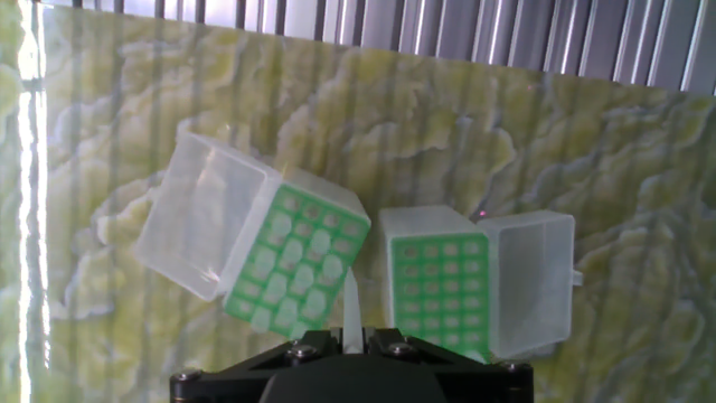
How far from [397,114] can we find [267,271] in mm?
226

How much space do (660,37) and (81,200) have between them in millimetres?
646

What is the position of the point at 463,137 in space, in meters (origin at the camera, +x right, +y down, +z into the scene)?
(0.112, -0.065, 0.553)

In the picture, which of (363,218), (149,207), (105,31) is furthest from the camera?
(149,207)

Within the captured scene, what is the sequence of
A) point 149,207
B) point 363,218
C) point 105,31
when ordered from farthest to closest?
1. point 149,207
2. point 105,31
3. point 363,218

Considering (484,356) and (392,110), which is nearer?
(484,356)

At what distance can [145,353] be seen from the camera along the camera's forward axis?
1.898ft

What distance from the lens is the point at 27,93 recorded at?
51.5 centimetres

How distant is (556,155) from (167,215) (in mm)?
432

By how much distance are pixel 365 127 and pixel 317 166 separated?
6.7 cm

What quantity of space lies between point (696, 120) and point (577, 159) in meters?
0.139

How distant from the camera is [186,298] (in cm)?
56.9

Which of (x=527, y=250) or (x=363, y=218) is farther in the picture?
(x=527, y=250)

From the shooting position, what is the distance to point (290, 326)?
0.431 m

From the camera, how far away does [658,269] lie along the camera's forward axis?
0.599 m

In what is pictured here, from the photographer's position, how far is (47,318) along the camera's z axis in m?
0.564

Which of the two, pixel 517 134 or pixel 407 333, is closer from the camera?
pixel 407 333

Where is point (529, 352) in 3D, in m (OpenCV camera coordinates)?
(0.203, 0.187, 0.611)

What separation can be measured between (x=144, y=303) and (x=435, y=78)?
0.405 meters

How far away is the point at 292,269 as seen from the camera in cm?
42.3

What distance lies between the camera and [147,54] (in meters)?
0.515

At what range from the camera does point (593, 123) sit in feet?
1.834

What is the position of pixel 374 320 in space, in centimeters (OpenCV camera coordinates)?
(1.5, 14.4, 58.8)
